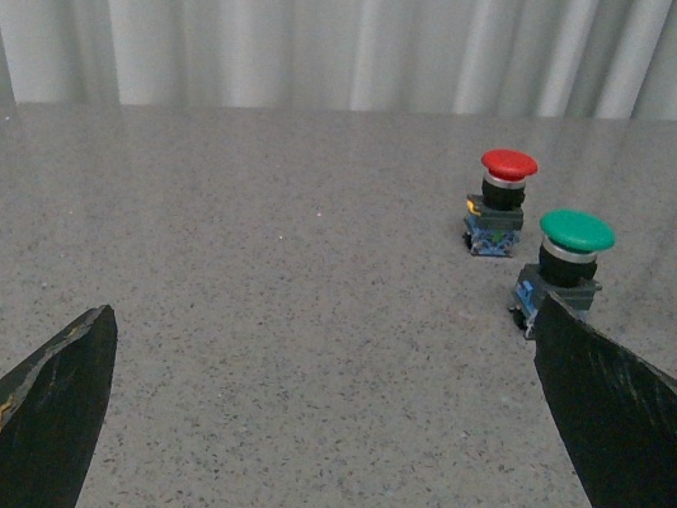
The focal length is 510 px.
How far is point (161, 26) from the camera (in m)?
0.664
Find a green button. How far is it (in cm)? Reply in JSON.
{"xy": [579, 231], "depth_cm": 27.4}
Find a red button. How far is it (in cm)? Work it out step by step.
Pixel: (512, 165)
Edge pixels: (484, 165), (536, 165)
Size in the image = 536 - 484 = 52 px
Real size ≈ 3.5 cm
Distance from the camera = focal length · real size / size in the image = 510 · 3.5 / 52 = 34.3 cm
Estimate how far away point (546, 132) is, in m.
0.630
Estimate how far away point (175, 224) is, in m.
0.420
